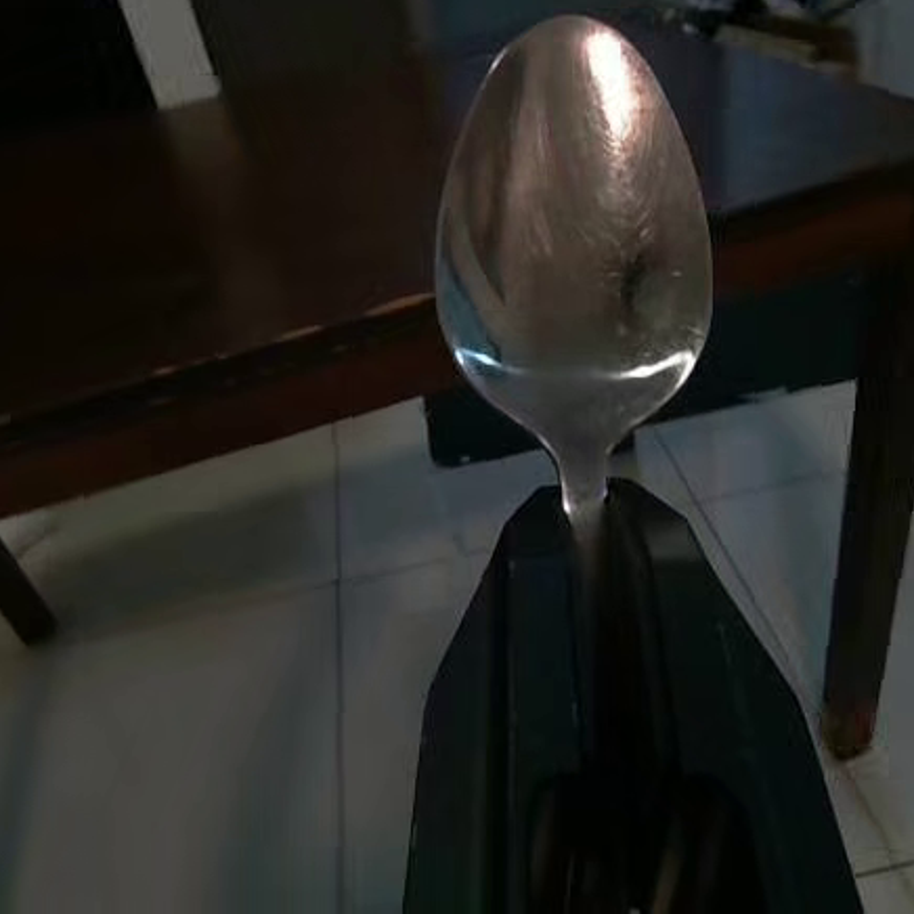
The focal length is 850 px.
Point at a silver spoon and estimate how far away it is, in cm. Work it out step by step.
Pixel: (573, 223)
Edge pixels: (434, 278), (711, 278)
Apparent size = 711 − 434 = 277 px
True size ≈ 3.9 cm
Distance = focal length × true size ÷ apparent size = 850 × 3.9 ÷ 277 = 12.0 cm
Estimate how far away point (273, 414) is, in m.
0.440
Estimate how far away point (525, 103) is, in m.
0.114
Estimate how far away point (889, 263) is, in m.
0.532
